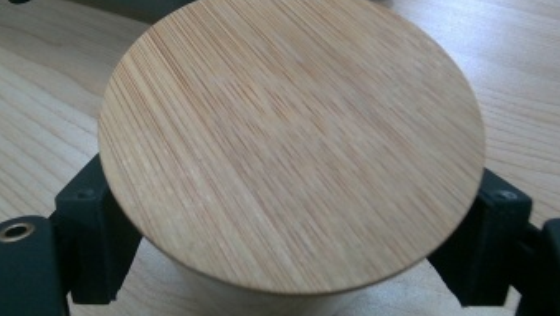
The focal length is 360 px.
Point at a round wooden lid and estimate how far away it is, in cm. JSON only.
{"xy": [293, 126], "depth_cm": 6.6}
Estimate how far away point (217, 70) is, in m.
0.074
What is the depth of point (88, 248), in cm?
7.0
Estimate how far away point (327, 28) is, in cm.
8.0
